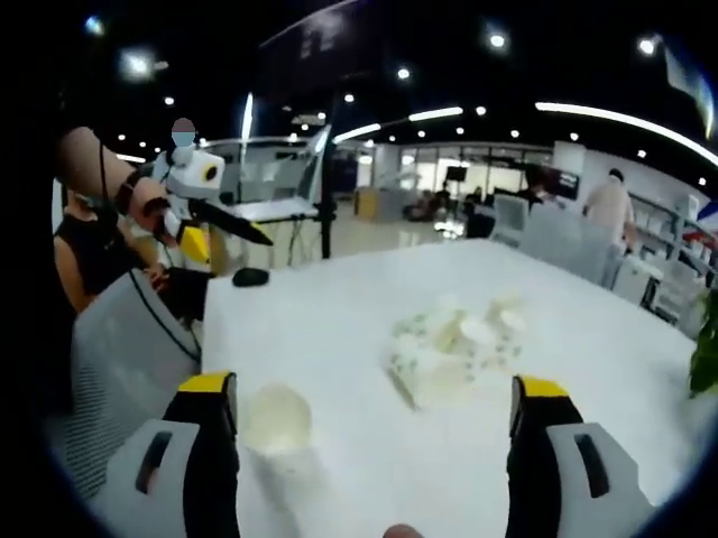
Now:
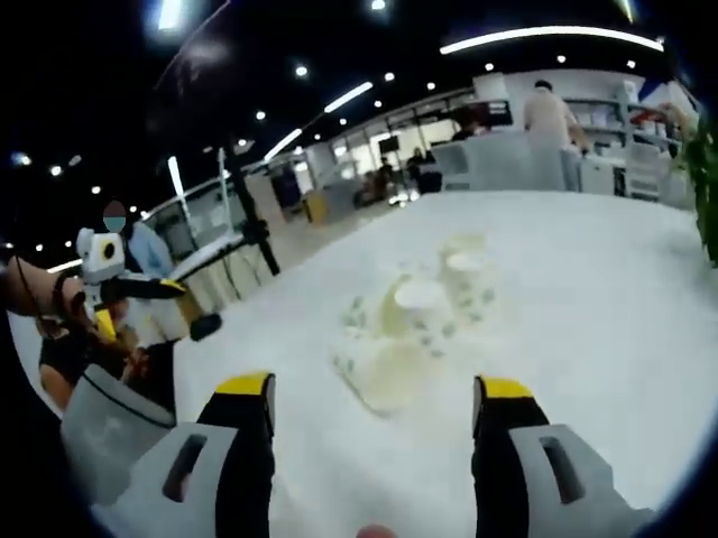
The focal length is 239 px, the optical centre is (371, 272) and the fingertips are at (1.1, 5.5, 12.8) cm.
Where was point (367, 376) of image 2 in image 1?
[425, 378]
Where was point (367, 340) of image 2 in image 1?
[431, 351]
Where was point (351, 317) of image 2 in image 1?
[412, 327]
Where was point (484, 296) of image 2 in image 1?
[515, 349]
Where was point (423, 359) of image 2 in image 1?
[459, 379]
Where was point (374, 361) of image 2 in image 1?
[434, 369]
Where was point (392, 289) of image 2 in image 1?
[456, 319]
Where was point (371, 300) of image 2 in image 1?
[434, 321]
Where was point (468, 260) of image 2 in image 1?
[514, 319]
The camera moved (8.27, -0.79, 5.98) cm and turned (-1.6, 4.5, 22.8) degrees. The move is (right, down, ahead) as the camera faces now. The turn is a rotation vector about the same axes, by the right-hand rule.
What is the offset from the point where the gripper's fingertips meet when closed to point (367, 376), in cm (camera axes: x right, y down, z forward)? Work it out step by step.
Match in image 1: (425, 378)
Lens distortion: too large to triangulate
Depth ≈ 18.4 cm
Right of the camera ≈ -0.3 cm
Down from the camera ≈ 8.5 cm
Offset = (right, down, depth) - fingertips = (-0.3, 8.5, 18.4) - (1.1, 5.5, 12.8) = (-1.4, 3.0, 5.6) cm
Between the fingers? no
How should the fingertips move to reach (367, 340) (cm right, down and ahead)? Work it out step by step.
Match in image 1: (431, 351)
Lens distortion: too large to triangulate
Depth ≈ 21.3 cm
Right of the camera = (x - centre x) × depth / focal length = (367 - 371) × 21.3 / 239 = -0.4 cm
Down from the camera = (y - centre y) × depth / focal length = (340 - 272) × 21.3 / 239 = 6.1 cm
Offset = (right, down, depth) - fingertips = (-0.4, 6.1, 21.3) - (1.1, 5.5, 12.8) = (-1.5, 0.6, 8.5) cm
Between the fingers? no
